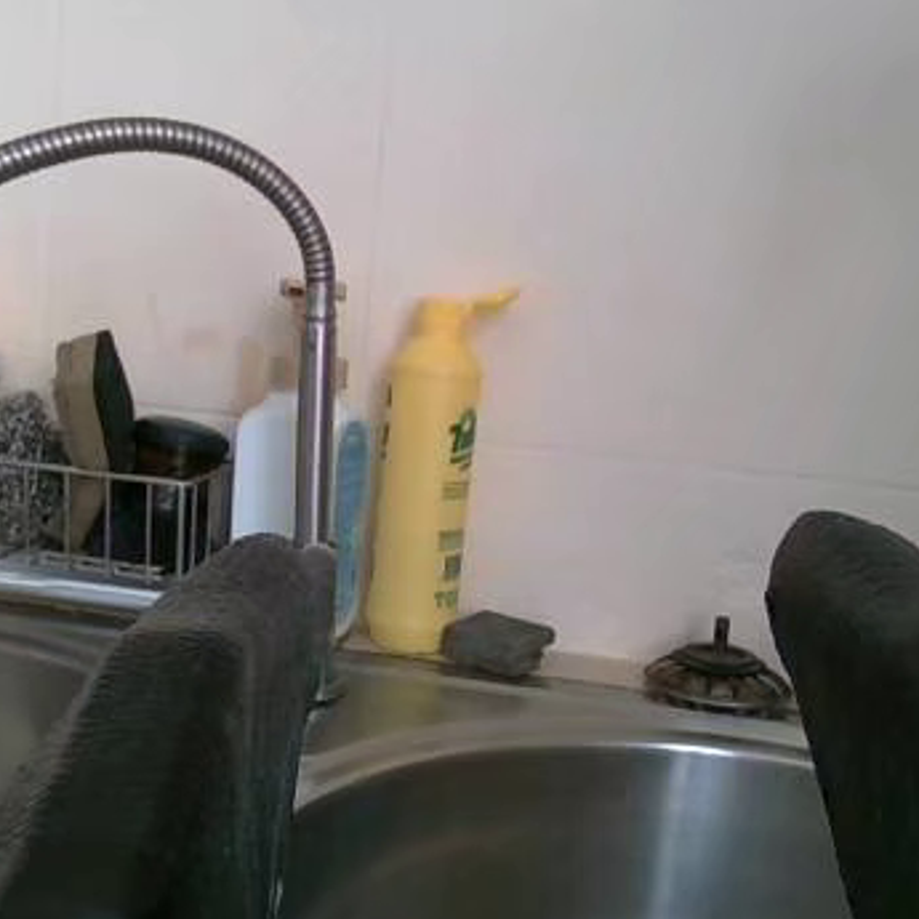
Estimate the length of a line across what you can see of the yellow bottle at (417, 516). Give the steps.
True size ≈ 18.5 cm
Opposite edges: (392, 647), (459, 302)
Size in pixels = sqrt((459 - 392)^2 + (647 - 302)^2) = 351 px
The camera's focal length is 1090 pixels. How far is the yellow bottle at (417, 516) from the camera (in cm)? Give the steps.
Distance = focal length * true size / size in pixels = 1090 * 18.5 / 351 = 57.5 cm
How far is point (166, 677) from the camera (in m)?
0.069
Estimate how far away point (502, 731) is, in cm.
50.4
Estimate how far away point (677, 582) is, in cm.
60.0
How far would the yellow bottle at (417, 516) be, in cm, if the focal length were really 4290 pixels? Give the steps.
Distance = focal length * true size / size in pixels = 4290 * 18.5 / 351 = 226.1 cm
